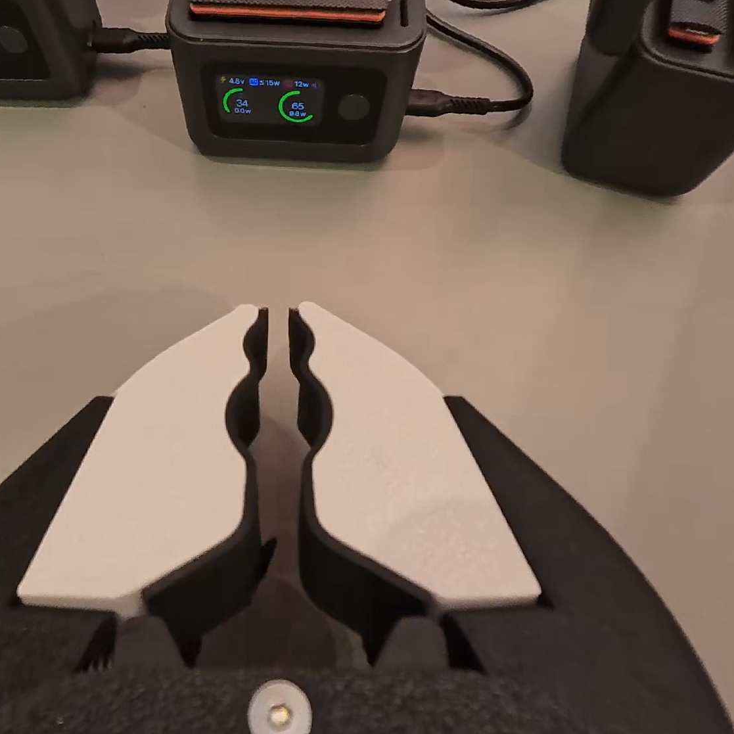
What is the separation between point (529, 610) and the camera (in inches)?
2.68

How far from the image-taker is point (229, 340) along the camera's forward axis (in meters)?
0.108

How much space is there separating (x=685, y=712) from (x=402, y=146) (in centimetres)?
18.3

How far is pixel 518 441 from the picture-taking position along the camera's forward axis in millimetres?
165

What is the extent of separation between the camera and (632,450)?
170 millimetres

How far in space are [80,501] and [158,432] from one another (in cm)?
1.7

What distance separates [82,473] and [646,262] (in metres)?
0.189

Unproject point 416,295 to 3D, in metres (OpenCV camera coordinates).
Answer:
(0.014, -0.024, 0.178)

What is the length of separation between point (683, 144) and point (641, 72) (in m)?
0.031

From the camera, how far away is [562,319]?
0.183m

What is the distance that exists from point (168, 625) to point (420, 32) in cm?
16.0

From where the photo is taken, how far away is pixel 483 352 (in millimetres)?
174

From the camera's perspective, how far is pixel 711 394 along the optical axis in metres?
0.181

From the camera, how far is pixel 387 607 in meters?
0.070

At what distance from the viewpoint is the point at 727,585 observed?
6.31 inches

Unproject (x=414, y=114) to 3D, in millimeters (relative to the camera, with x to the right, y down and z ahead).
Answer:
(15, -92, 193)

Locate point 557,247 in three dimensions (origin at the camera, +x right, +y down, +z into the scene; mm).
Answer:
(62, -42, 193)
